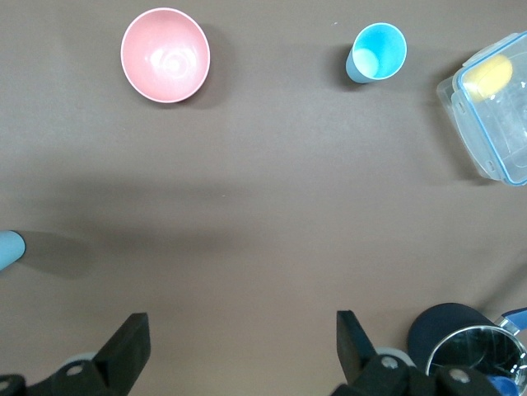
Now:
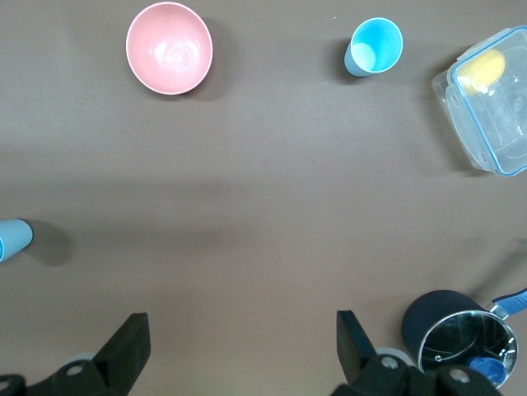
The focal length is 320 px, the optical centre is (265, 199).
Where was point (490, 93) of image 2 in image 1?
[497, 100]
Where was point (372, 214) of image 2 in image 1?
[376, 224]
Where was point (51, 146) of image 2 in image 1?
[44, 156]
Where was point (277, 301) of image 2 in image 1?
[278, 315]
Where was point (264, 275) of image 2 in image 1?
[264, 288]
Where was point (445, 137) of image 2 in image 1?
[450, 145]
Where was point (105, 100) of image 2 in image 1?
[100, 108]
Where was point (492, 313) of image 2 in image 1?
[502, 328]
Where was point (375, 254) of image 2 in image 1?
[379, 266]
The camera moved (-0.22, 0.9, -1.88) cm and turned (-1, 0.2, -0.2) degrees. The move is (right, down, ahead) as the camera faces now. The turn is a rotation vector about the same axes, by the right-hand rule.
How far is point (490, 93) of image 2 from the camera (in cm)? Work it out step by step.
In image 1: (497, 100)
Lens distortion: small
With the camera's turn undone = (497, 100) rotated by (1, -0.2, 0.2) degrees = (497, 95)
Parallax in x = 497 - 490 = 7 px, too small to triangulate
Estimated depth ≈ 49.5 cm
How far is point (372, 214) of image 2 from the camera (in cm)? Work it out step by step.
In image 1: (376, 224)
Lens distortion: small
With the camera's turn undone = (376, 224) rotated by (1, -0.2, 0.2) degrees = (375, 219)
Parallax in y = 219 - 214 = 5 px, too small to triangulate
Estimated depth ≈ 59.4 cm
